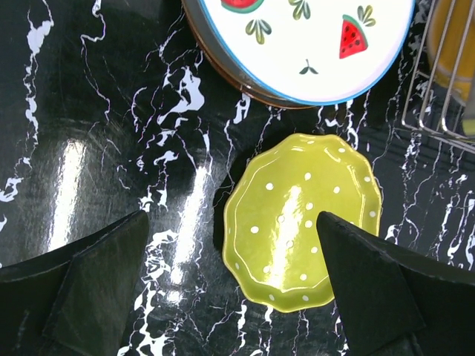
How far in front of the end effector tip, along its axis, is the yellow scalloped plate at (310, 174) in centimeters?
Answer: 12.7
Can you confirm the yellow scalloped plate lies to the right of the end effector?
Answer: yes
